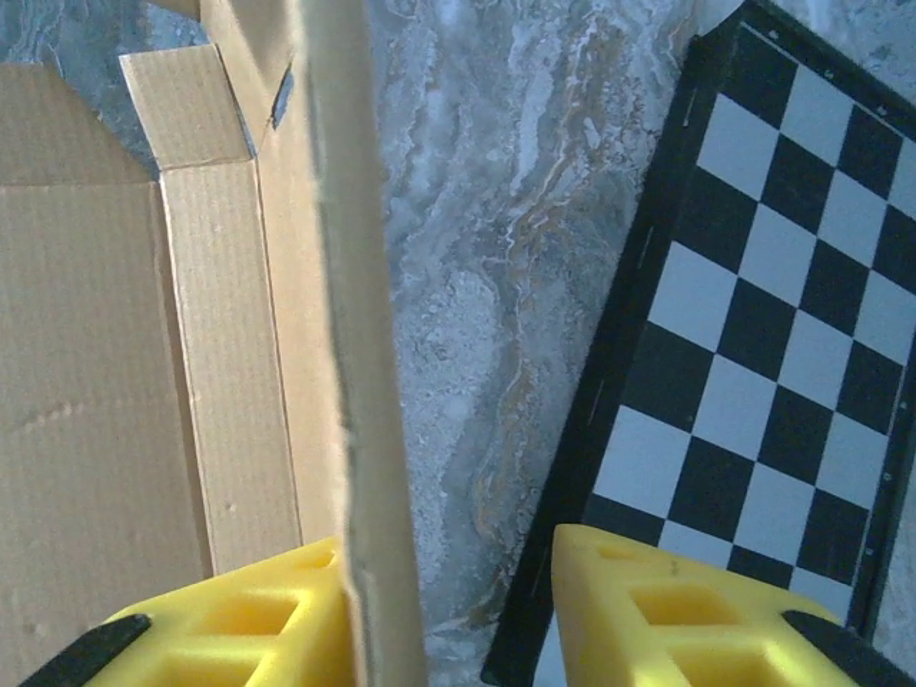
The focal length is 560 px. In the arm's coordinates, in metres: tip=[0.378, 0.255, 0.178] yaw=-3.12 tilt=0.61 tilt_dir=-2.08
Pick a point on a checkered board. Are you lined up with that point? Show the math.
Checkered board: at (736, 437)
Going straight down, the gripper lands at: (354, 465)
Offset right in the picture ≈ 0.176 m
Offset up in the picture ≈ 0.003 m
Picture right, in the arm's axes = (cos(yaw), sin(yaw)) = (cos(-3.12), sin(-3.12)) = (-1.000, -0.022)
Picture up, in the arm's axes = (-sin(yaw), cos(yaw)) = (0.022, -1.000)
Move = offset right * picture right + offset up * picture up = 0.176 * (-1.000, -0.022) + 0.003 * (0.022, -1.000) = (-0.176, -0.007) m
Goal = tip + move = (0.378, 0.255) + (-0.176, -0.007) = (0.202, 0.248) m
Distance to move = sqrt((-0.176)^2 + (-0.007)^2) = 0.176 m
Lined up (within 0.02 m)? 0.176 >= 0.02, so no
